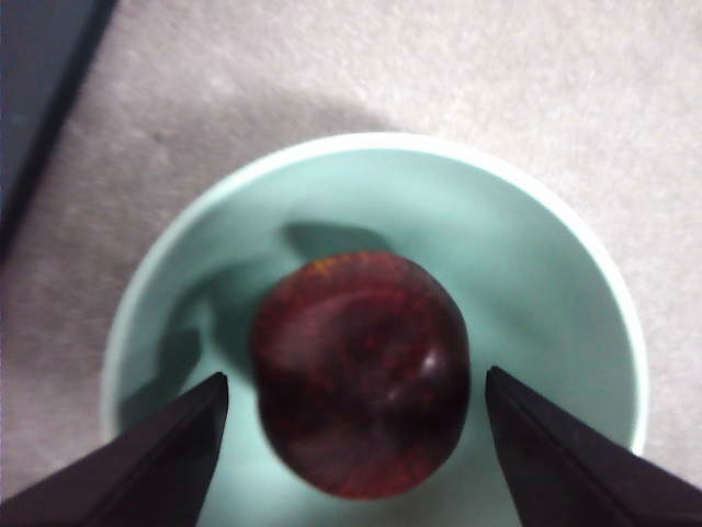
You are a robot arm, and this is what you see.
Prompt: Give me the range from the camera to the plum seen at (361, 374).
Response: 10.6 centimeters.

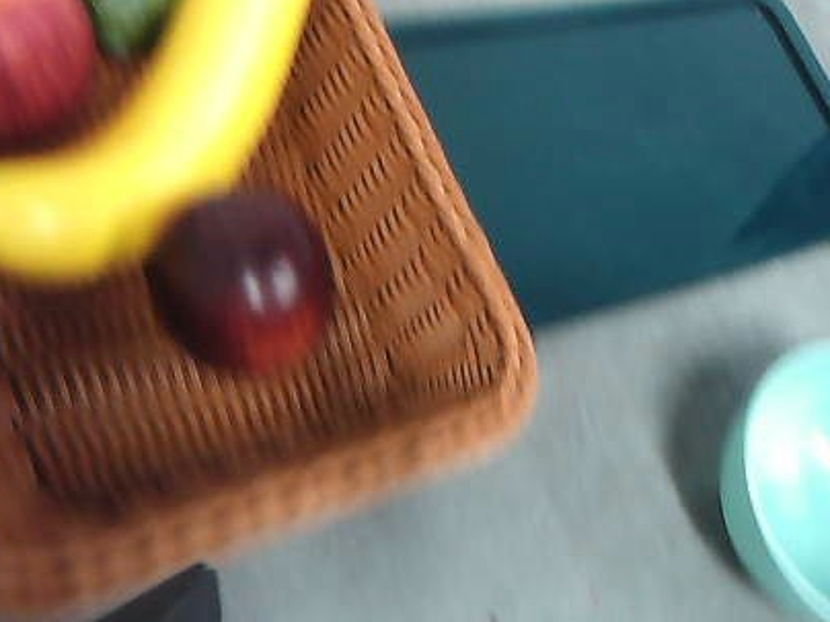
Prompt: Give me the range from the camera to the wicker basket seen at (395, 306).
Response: 36.7 centimeters.

